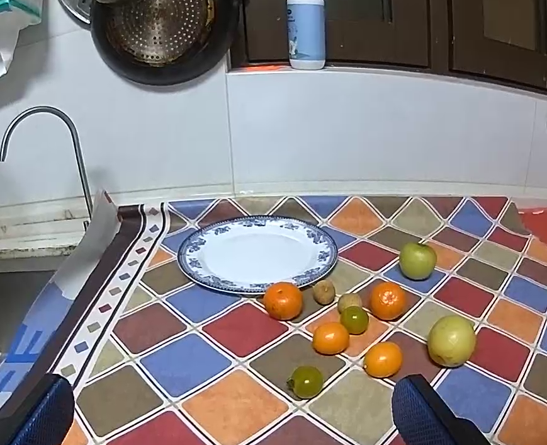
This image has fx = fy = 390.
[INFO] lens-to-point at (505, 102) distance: 60.4 cm.
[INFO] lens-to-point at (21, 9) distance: 41.0 cm.
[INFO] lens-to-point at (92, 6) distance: 48.1 cm.
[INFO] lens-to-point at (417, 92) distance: 59.6 cm.
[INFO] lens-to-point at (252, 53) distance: 62.2 cm.
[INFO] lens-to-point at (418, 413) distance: 8.8 cm.
